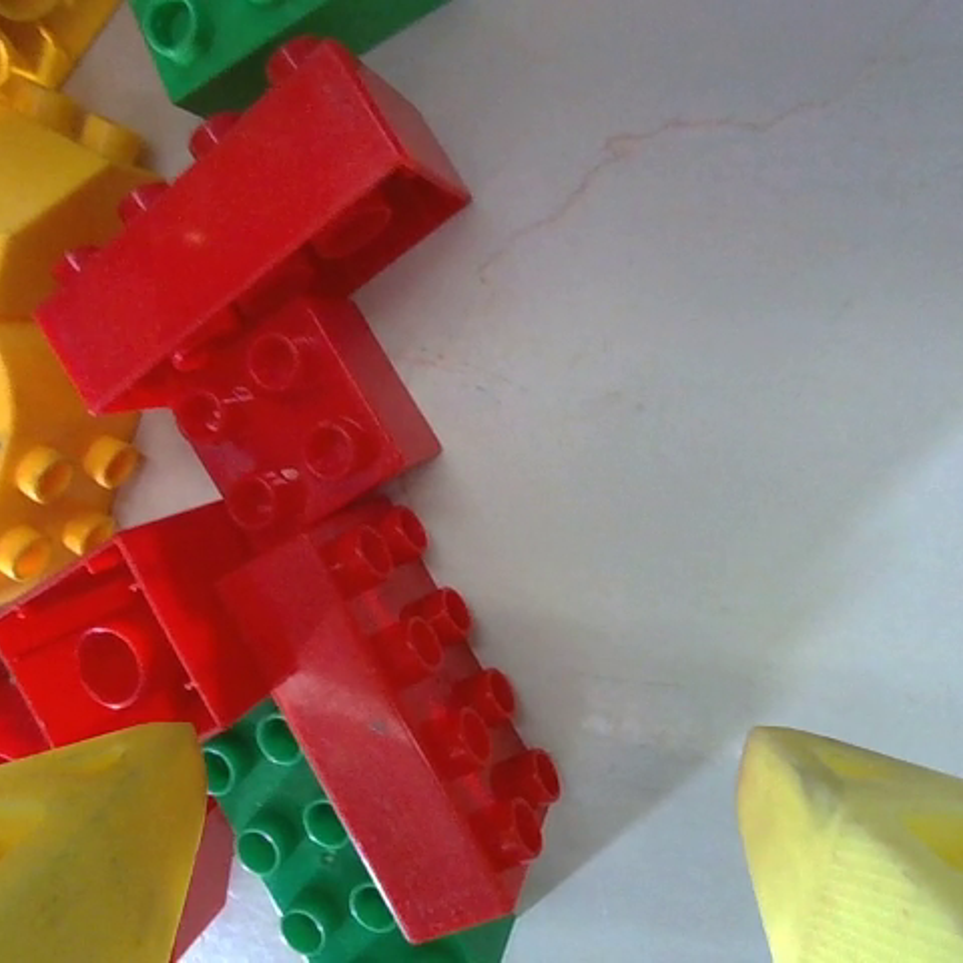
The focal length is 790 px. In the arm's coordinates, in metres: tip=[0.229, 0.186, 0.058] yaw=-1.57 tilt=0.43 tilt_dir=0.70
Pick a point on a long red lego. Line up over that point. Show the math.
Long red lego: pixel (396, 745)
Where the gripper would land: (547, 636)
Error right in the picture ≈ -0.016 m
Error up in the picture ≈ -0.008 m
Picture right, in the arm's axes = (cos(yaw), sin(yaw)) = (cos(-1.57), sin(-1.57)) = (0.001, -1.000)
Picture up, in the arm's axes = (-sin(yaw), cos(yaw)) = (1.000, 0.001)
Move = error right × picture right + error up × picture up = -0.016 × (0.001, -1.000) + (-0.008) × (1.000, 0.001) = (-0.008, 0.016) m
New position = tip + move = (0.229, 0.186) + (-0.008, 0.016) = (0.221, 0.202) m
Distance to move = √((-0.008)² + 0.016²) = 0.018 m
Lined up before the move (within 0.02 m)? 0.018 < 0.02, so yes
